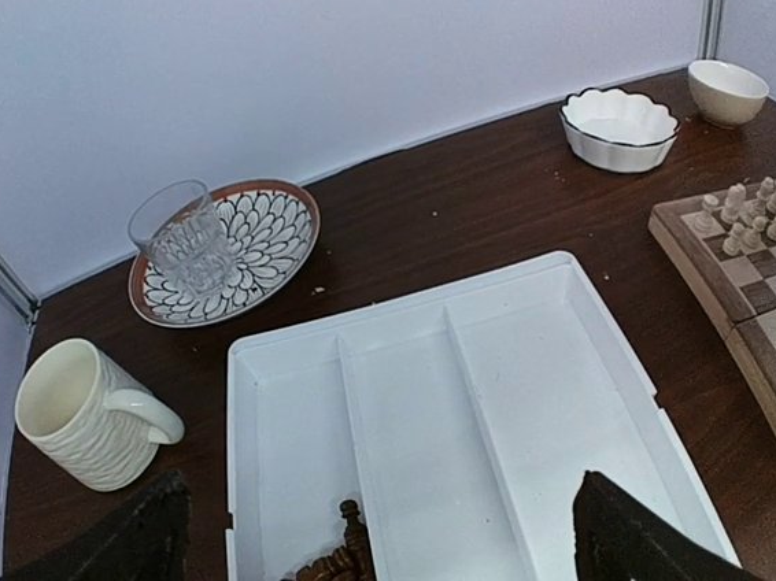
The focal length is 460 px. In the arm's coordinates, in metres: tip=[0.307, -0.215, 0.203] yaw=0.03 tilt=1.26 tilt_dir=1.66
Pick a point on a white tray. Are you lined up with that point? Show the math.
White tray: pixel (455, 406)
Going straight down, the gripper lands: below the image
Offset right in the image ≈ 0.018 m
Offset up in the image ≈ 0.127 m
Image right, in the arm's axes = (cos(yaw), sin(yaw)) = (cos(0.03), sin(0.03)) = (1.000, 0.030)
Image up, in the arm's axes = (-sin(yaw), cos(yaw)) = (-0.030, 1.000)
Move = offset right × image right + offset up × image up = 0.018 × (1.000, 0.030) + 0.127 × (-0.030, 1.000) = (0.014, 0.128) m
Goal = tip + move = (0.307, -0.215) + (0.014, 0.128) = (0.321, -0.087) m
Distance to move = √(0.014² + 0.128²) = 0.129 m
Lined up (within 0.02 m)? 0.129 ≥ 0.02, so no
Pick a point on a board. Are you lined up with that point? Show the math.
Board: pixel (752, 292)
Going straight down, the gripper lands: below the image
Offset right in the image ≈ 0.268 m
Offset up in the image ≈ 0.162 m
Image right, in the arm's axes = (cos(yaw), sin(yaw)) = (cos(0.03), sin(0.03)) = (1.000, 0.030)
Image up, in the arm's axes = (-sin(yaw), cos(yaw)) = (-0.030, 1.000)
Move = offset right × image right + offset up × image up = 0.268 × (1.000, 0.030) + 0.162 × (-0.030, 1.000) = (0.263, 0.170) m
Goal = tip + move = (0.307, -0.215) + (0.263, 0.170) = (0.570, -0.045) m
Distance to move = √(0.263² + 0.170²) = 0.313 m
Lined up (within 0.02 m)? 0.313 ≥ 0.02, so no
